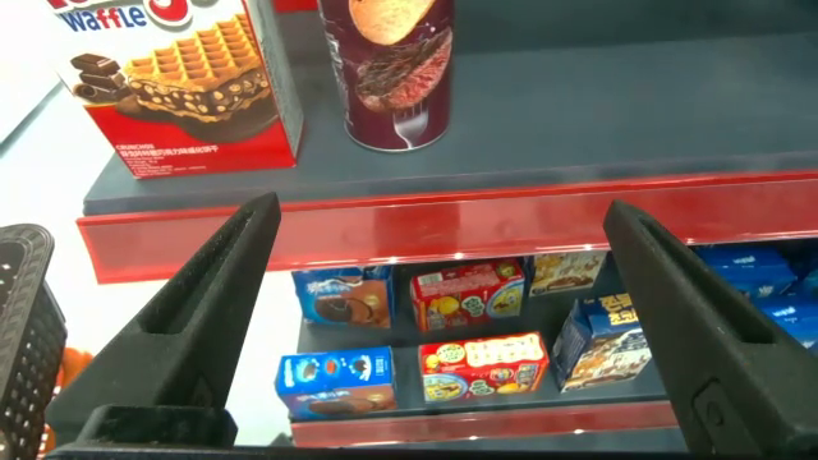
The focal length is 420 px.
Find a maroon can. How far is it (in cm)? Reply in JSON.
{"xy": [390, 36], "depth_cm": 18.1}
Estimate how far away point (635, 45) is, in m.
0.301
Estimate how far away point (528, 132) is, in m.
0.241
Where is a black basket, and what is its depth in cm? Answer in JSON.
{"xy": [27, 295], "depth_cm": 24.9}
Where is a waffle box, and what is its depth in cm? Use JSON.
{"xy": [171, 65], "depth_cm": 17.5}
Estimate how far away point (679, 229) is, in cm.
22.9
